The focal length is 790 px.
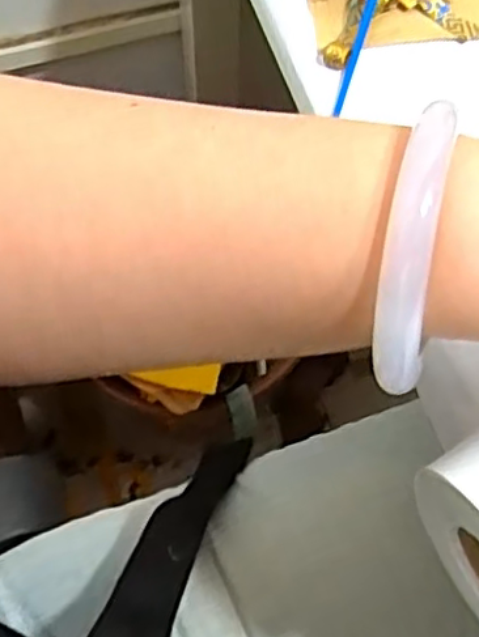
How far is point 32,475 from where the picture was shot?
0.49 metres

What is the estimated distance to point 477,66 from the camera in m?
0.37

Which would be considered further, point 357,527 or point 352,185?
point 357,527

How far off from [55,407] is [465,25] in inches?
31.86

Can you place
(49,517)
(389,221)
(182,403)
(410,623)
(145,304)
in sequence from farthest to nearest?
1. (182,403)
2. (49,517)
3. (410,623)
4. (145,304)
5. (389,221)

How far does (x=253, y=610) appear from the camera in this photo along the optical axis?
40.0 centimetres

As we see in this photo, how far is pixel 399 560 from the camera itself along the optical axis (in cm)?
39.5

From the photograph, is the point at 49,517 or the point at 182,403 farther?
the point at 182,403

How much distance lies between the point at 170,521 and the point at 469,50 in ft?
0.91

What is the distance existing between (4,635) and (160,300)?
21.6 centimetres

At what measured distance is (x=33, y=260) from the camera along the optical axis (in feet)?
0.73

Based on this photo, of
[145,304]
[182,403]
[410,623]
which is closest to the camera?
[145,304]

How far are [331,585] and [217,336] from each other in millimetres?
214

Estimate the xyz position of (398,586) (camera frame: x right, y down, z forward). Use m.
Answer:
(0.077, 0.127, 0.395)

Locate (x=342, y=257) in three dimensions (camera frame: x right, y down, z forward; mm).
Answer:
(27, -16, 202)

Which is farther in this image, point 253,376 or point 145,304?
point 253,376

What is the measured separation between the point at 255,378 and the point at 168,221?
0.57m

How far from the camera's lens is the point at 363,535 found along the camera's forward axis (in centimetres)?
40.5

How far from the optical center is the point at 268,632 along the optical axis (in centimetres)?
39.5

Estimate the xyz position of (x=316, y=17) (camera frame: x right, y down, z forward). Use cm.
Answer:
(3.8, -15.0, 37.6)

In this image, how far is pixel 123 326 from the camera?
232mm

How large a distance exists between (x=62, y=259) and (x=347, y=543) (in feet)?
0.80

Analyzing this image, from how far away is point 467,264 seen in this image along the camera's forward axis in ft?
0.63
